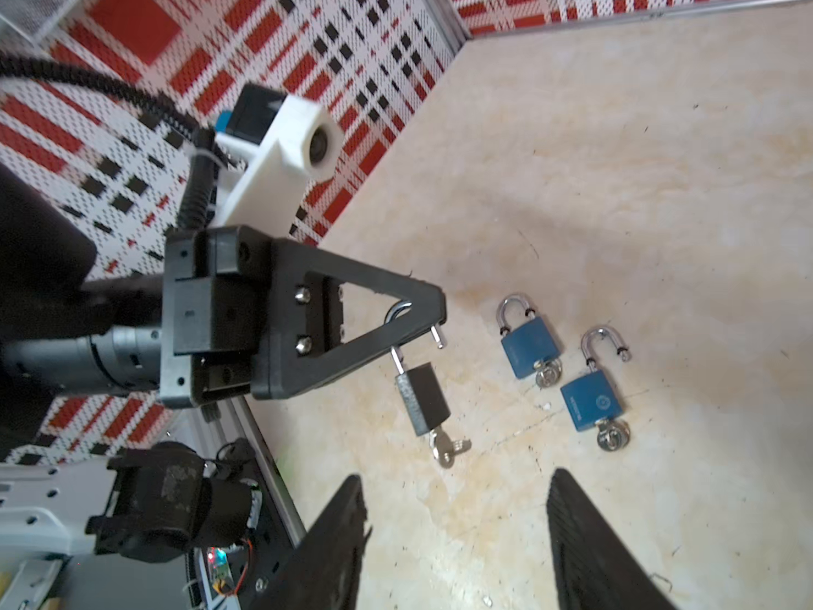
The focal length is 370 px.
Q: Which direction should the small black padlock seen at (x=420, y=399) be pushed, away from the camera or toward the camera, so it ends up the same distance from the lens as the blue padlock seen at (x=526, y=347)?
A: Away from the camera
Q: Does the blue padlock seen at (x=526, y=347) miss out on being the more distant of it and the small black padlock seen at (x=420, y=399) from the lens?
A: No
